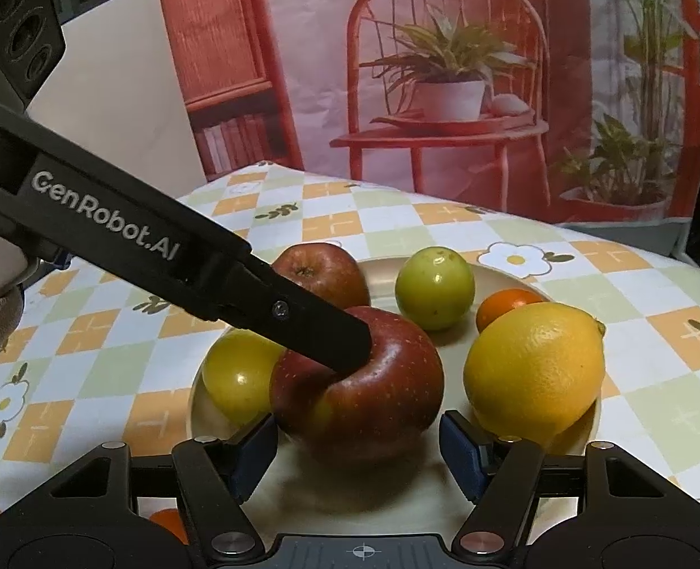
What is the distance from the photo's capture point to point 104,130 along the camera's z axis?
1.045 meters

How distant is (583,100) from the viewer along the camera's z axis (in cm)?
75.5

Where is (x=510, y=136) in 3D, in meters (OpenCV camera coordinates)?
(0.334, -0.319, 0.810)

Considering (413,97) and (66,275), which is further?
(413,97)

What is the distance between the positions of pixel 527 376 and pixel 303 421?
83mm

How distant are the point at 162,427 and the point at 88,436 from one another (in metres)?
0.057

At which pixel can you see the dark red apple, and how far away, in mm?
(359, 383), 122 mm

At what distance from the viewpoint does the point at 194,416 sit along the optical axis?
7.21 inches

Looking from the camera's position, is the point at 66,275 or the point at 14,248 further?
the point at 66,275

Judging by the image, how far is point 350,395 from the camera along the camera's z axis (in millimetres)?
121

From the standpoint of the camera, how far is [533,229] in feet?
1.127

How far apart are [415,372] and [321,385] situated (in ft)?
0.096

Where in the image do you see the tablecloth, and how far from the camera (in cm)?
[690,411], 15.8 cm

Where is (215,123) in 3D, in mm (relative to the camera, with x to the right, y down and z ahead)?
(-270, -328, 782)

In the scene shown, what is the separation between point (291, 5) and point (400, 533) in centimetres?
82.2

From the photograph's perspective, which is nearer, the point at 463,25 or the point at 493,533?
the point at 493,533

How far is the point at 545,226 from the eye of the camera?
0.349 m

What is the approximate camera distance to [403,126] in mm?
805

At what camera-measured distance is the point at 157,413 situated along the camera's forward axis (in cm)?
22.3
